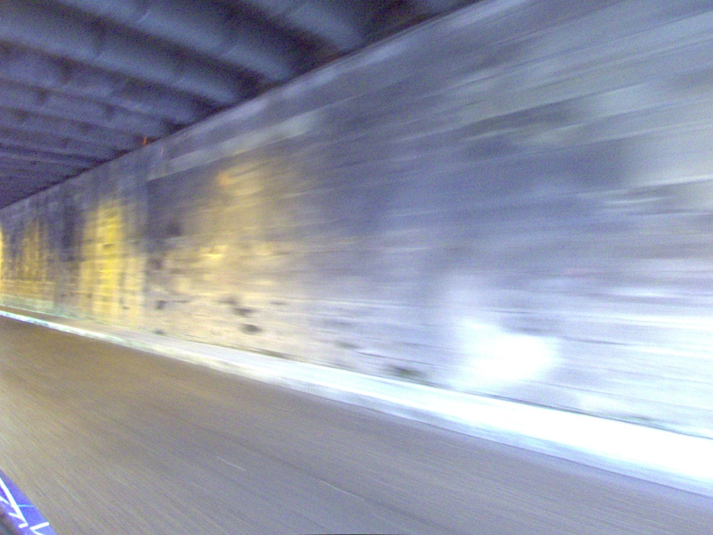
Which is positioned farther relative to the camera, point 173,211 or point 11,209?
point 11,209

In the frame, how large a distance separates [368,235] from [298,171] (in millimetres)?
1714

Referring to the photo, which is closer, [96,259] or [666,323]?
[666,323]

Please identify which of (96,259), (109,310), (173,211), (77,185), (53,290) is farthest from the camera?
(53,290)

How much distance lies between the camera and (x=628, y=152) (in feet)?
12.5

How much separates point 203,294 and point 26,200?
46.3ft

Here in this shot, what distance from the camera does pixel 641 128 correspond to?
3.69 m

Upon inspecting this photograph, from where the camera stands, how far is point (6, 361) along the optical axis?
25.2 ft

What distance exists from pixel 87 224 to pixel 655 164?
44.9 ft

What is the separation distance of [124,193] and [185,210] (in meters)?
3.22

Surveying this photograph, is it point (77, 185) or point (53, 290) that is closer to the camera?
point (77, 185)

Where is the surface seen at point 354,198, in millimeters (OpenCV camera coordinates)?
(-29, -885, 5863)

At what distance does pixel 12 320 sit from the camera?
1519 centimetres

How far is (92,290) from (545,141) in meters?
12.2

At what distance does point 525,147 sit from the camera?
14.3 ft

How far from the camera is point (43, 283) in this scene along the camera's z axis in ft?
51.1

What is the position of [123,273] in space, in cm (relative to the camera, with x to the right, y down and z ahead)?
(-569, 13, 1084)

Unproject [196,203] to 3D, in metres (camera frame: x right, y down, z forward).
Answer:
(-3.09, -1.20, 8.59)

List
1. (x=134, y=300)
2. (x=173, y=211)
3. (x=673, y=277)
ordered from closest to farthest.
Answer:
1. (x=673, y=277)
2. (x=173, y=211)
3. (x=134, y=300)

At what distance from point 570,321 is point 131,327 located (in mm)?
9777

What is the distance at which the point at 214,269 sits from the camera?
26.5ft

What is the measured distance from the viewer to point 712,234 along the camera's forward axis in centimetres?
340

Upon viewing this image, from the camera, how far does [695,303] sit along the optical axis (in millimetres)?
3444
